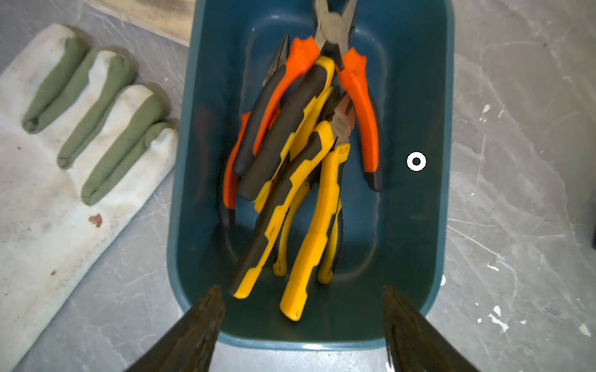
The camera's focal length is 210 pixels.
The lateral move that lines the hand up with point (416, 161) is 8.5 centimeters right.
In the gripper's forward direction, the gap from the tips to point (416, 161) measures 7.8 centimeters.
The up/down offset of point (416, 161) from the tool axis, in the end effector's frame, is 3.1 centimeters up.
